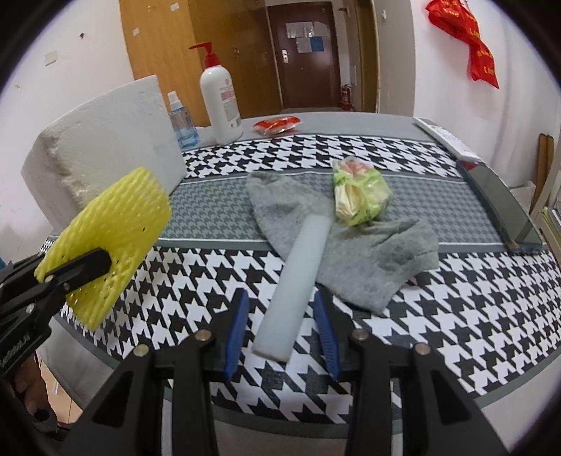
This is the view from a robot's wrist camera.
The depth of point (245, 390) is 3.8 in.
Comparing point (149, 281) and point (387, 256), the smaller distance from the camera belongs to point (387, 256).
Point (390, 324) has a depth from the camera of 4.4 in.
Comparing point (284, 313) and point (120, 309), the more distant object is point (120, 309).
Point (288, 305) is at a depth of 4.8 in.
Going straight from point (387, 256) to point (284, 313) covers 3.0 in.
